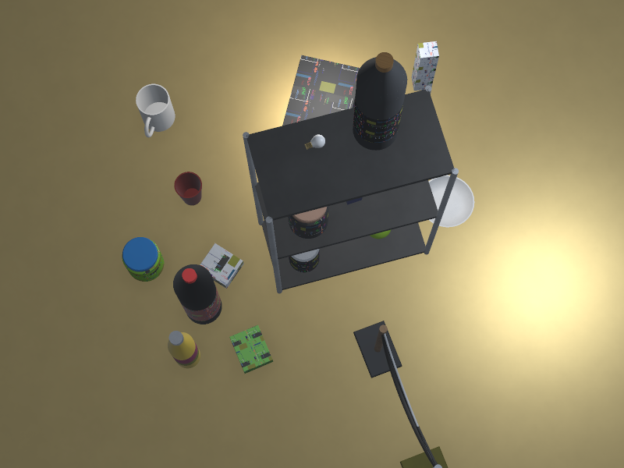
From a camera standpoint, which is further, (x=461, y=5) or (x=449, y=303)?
(x=461, y=5)

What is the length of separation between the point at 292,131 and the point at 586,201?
0.93 m

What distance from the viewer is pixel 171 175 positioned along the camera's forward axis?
275.5cm

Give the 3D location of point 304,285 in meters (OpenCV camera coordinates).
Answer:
(-0.018, 0.123, 2.675)

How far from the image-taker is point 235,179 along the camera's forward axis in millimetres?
2751

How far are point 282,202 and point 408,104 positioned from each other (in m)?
0.32

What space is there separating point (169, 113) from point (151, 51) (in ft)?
0.72

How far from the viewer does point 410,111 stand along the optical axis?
216.4 centimetres

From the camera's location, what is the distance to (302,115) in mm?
2730

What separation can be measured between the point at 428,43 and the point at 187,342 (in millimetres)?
901

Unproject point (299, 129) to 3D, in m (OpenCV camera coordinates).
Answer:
(-0.023, -0.203, 2.155)

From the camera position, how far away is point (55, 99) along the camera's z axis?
9.228 ft

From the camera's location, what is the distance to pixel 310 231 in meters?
2.33

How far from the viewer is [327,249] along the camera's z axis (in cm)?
268.7

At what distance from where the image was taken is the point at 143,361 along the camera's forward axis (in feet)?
8.62
